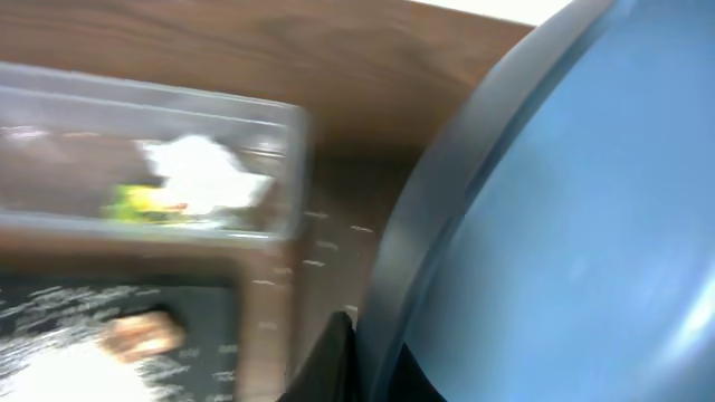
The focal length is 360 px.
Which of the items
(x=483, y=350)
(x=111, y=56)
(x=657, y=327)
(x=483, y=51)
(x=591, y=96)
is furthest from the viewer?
(x=483, y=51)

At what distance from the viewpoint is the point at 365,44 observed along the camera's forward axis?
507 millimetres

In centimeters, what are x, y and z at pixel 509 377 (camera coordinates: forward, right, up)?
(13.2, 5.5, -6.5)

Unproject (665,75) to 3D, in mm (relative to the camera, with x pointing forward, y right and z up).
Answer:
(97, 82, 34)

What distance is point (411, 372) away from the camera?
62mm

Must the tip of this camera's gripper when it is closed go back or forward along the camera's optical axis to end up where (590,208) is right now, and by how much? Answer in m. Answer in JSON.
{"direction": "forward", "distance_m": 0.020}

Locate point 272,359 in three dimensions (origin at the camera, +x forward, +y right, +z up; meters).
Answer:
(0.360, -0.088, -0.157)

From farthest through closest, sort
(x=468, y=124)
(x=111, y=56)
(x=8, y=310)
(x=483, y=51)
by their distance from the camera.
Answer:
(x=483, y=51), (x=111, y=56), (x=8, y=310), (x=468, y=124)

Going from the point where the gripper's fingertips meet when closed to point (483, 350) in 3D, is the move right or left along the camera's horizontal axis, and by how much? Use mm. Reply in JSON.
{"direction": "right", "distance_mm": 42}

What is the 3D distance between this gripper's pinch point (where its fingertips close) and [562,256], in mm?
75

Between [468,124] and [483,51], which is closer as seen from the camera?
[468,124]

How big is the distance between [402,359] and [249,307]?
13.26 inches

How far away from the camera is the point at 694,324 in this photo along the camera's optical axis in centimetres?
14.6

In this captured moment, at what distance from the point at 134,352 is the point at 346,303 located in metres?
0.20

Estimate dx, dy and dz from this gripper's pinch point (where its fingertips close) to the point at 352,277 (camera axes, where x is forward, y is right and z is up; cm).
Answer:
(30.4, -0.8, -5.0)

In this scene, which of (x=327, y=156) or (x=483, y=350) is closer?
(x=483, y=350)

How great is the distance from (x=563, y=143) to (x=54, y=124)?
0.48 m

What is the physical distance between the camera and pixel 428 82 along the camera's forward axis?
508mm

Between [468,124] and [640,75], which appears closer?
[468,124]

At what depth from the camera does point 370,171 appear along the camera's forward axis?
44.5 centimetres

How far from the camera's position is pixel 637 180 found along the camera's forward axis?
116mm

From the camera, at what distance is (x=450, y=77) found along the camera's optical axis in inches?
20.43

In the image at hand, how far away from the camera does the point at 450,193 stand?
0.06 meters

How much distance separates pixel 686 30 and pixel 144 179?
43.2 centimetres

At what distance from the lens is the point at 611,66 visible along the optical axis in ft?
0.29

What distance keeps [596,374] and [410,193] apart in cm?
13.4

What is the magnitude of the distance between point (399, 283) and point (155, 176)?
1.304 feet
